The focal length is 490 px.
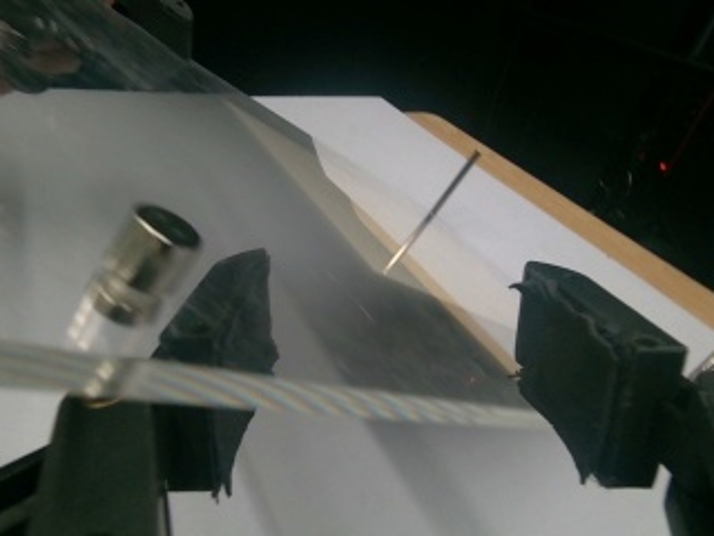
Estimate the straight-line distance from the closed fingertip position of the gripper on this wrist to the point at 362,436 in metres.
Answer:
0.142

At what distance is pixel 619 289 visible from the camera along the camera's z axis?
1.286ft

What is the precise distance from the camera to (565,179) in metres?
1.626

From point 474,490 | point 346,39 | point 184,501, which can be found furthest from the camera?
point 346,39

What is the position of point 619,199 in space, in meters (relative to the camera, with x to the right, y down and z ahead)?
(0.972, -0.253, 1.811)

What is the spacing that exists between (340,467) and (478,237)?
0.253 metres

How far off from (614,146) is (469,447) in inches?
62.88

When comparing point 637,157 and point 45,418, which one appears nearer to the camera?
point 45,418

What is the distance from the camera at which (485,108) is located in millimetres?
1495

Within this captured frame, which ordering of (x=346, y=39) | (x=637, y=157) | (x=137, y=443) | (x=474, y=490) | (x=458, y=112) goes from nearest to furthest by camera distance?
(x=137, y=443), (x=474, y=490), (x=346, y=39), (x=458, y=112), (x=637, y=157)

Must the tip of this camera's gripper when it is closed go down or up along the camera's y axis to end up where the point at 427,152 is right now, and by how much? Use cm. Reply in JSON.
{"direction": "up", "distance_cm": 13.6}

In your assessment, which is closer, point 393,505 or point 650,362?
point 650,362

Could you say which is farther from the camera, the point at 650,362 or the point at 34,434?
the point at 34,434

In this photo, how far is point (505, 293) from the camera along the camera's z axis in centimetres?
35.3

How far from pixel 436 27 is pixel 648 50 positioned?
0.493 m

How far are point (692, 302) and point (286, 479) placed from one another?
0.403 meters

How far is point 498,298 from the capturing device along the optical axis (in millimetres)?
345

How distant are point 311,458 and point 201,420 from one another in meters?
0.167

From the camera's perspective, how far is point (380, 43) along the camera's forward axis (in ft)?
3.873

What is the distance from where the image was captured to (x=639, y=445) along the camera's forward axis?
0.238 ft

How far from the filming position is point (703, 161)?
1.616 m

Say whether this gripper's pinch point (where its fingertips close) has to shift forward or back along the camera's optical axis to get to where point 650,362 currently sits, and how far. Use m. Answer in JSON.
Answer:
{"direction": "back", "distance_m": 0.044}

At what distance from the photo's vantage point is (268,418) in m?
0.230

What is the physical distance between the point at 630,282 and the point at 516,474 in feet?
0.794

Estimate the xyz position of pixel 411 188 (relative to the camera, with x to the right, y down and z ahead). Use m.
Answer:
(0.052, -0.076, 0.466)

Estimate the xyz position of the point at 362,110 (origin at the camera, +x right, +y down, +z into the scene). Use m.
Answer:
(0.007, -0.202, 0.621)

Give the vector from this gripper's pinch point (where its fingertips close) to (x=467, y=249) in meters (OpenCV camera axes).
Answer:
(0.082, -0.022, 0.280)
